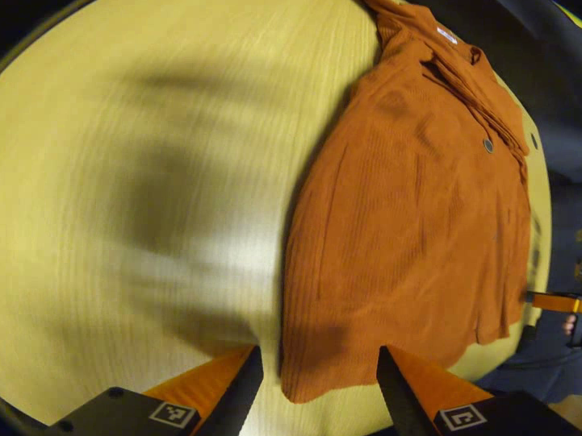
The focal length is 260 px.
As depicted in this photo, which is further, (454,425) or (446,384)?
(446,384)

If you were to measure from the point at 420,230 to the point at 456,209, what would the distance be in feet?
0.228

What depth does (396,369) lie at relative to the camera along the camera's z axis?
10.0cm

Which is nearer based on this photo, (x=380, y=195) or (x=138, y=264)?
(x=138, y=264)

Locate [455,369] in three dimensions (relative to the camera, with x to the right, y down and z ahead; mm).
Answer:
(218, 228, 236)

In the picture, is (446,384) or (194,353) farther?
(194,353)

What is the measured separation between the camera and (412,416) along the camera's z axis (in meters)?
0.062

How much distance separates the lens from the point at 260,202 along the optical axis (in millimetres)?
163

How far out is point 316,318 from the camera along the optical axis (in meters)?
0.156

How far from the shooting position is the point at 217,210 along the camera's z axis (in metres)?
0.152

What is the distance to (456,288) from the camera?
0.227m

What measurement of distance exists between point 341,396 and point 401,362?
0.370 feet

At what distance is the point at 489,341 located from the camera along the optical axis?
27.7cm

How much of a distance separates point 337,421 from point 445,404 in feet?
0.558

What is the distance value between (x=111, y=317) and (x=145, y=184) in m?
0.093

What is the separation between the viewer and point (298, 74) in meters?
0.183

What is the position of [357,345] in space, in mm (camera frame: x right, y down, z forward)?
(48, 108, 167)
